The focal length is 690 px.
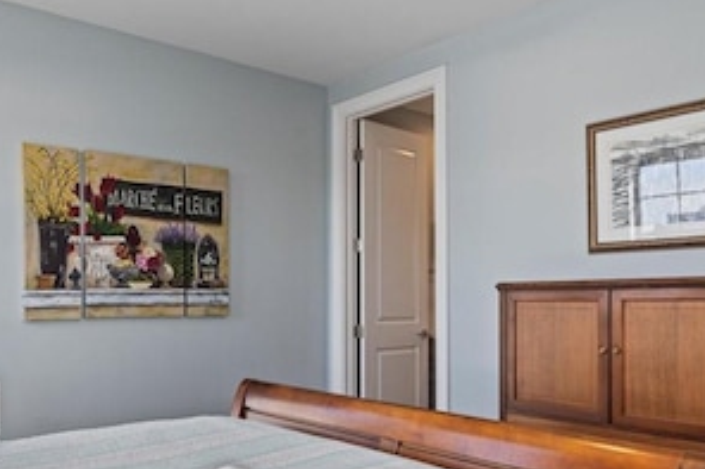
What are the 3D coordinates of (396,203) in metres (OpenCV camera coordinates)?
(0.26, -0.20, 4.80)

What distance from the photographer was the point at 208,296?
3.83 meters

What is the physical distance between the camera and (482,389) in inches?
144

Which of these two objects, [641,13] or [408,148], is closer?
[641,13]

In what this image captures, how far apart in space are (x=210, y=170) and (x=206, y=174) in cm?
5

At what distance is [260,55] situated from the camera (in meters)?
4.09

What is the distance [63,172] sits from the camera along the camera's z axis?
3.29 metres

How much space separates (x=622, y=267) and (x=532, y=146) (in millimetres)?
761

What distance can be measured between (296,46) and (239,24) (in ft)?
1.44

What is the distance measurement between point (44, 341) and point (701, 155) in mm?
3013

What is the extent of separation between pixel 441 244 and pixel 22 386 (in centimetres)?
234

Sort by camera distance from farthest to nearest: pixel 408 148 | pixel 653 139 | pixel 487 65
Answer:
pixel 408 148, pixel 487 65, pixel 653 139

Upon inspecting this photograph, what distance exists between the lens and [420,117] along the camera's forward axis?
525 cm

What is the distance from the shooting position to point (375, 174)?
4.67m

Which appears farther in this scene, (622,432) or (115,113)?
(115,113)

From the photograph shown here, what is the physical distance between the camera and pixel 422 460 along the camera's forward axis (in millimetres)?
1790

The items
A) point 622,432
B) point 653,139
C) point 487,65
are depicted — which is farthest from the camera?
point 487,65

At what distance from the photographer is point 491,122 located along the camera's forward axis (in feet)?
12.4

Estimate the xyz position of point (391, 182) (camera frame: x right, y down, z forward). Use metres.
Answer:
(0.23, -0.34, 4.79)

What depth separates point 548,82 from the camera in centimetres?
358

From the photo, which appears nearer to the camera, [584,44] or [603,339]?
[603,339]

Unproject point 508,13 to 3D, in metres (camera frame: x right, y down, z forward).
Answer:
(0.74, -1.09, 3.71)

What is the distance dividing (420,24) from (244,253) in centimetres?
158
